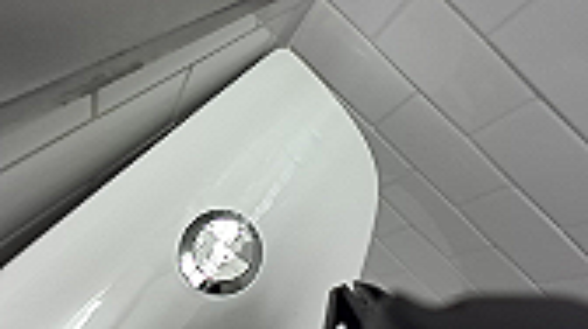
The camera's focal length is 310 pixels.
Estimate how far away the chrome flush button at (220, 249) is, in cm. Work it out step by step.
Real size ~ 5.6 cm
Edge pixels: (220, 211), (220, 292)
Apparent size = 292 - 211 = 81 px
Distance = focal length * real size / apparent size = 310 * 5.6 / 81 = 21.4 cm
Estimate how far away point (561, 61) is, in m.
0.273
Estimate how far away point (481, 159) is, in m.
0.362
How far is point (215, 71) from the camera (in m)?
0.280
